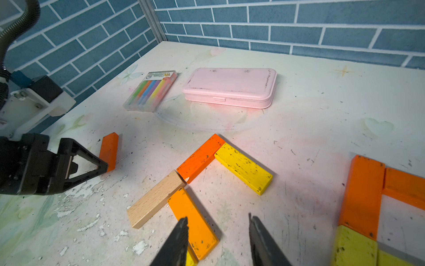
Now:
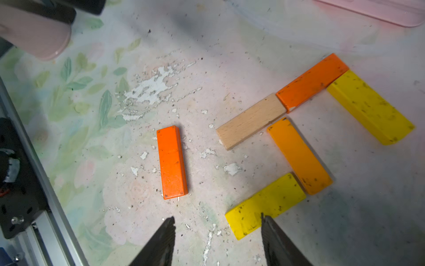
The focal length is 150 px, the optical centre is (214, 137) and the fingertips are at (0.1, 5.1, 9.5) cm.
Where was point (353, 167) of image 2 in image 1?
[239, 221]
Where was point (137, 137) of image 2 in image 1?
[63, 233]
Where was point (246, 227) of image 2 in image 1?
out of view
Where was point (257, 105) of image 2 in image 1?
[161, 181]
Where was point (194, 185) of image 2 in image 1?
out of view
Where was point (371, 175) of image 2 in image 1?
[254, 226]
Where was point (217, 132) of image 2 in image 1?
[127, 212]
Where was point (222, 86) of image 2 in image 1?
[142, 171]
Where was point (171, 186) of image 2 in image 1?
out of view
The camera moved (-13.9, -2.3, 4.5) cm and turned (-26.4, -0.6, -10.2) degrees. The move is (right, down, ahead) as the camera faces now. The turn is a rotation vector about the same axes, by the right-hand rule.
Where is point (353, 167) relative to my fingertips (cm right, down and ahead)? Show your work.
Match in image 1: (239, 221)
Lens distortion: small
Without the rotation = (239, 221) rotated by (26.4, 0.6, 10.2) degrees = (230, 148)
Shift in x = 230 − 353 = -123 px
Pixels from centre = 230 − 214 = 16 px
Depth = (focal length × move right − pixels from centre × move ahead) / shift = (150 × (-13.9) − 16 × 4.5) / (-123) = (-2085 − 72) / (-123) = -2157 / (-123) = 17.5 cm
Right of the camera ≈ 16.3 cm
Down from the camera ≈ 3.2 cm
Offset = (right, down, depth) − fingertips = (16.3, 3.2, 17.5) − (0.1, 5.1, 9.5) = (16.2, -1.9, 8.0) cm
Between the fingers? no
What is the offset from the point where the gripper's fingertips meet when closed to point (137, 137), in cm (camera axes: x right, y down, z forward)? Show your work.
Match in image 1: (63, 233)
Lens distortion: small
Without the rotation = (63, 233) rotated by (26.4, 0.6, 10.2) degrees = (77, 130)
Shift in x = 77 − 137 = -60 px
Pixels from centre = 77 − 214 = -137 px
Depth = (focal length × move right − pixels from centre × move ahead) / shift = (150 × (-13.9) − (-137) × 4.5) / (-60) = (-2085 − (-616.5)) / (-60) = -1468.5 / (-60) = 24.5 cm
Right of the camera = (x − centre x) × depth / focal length = (137 − 214) × 24.5 / 150 = -12.6 cm
Down from the camera = (y − centre y) × depth / focal length = (137 − 137) × 24.5 / 150 = 0.0 cm
Offset = (right, down, depth) − fingertips = (-12.6, 0.0, 24.5) − (0.1, 5.1, 9.5) = (-12.7, -5.1, 15.0) cm
Between the fingers? no
